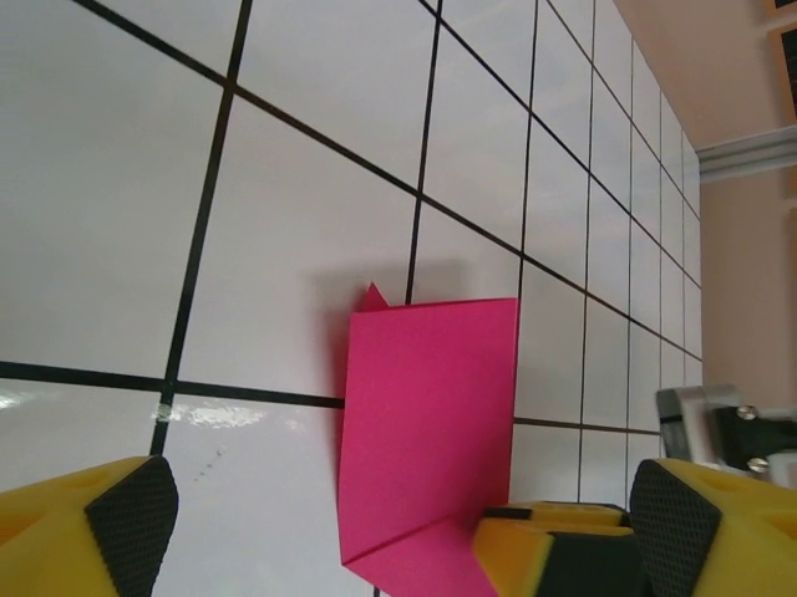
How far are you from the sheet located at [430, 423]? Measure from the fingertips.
roughly 11.3cm

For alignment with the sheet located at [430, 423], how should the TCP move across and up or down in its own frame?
right 1.2cm; down 6.4cm

